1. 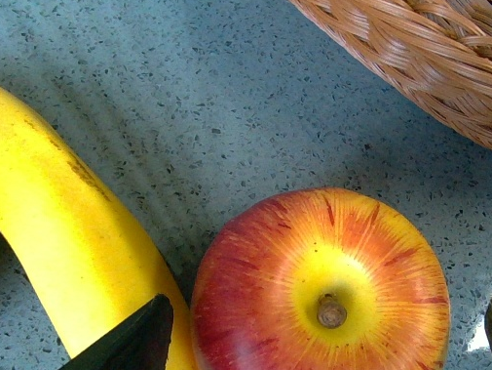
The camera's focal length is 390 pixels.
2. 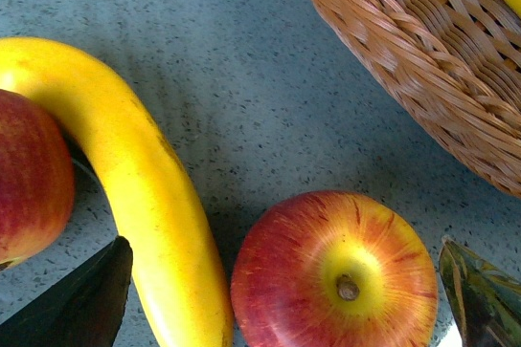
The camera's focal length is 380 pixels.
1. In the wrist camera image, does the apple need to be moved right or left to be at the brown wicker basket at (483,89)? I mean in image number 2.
Right
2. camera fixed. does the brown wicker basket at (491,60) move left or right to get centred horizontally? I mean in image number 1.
Left
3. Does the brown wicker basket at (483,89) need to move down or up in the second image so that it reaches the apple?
Down
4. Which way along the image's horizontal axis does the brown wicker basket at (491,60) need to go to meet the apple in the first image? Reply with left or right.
Left
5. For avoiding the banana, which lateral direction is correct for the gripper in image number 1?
Right
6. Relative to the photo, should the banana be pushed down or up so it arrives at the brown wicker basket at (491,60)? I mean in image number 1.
Up
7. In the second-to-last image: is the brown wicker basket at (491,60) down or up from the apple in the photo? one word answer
Up
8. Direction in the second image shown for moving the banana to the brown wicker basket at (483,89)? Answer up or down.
Up
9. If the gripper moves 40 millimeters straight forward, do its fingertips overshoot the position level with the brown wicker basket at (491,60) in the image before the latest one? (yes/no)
No
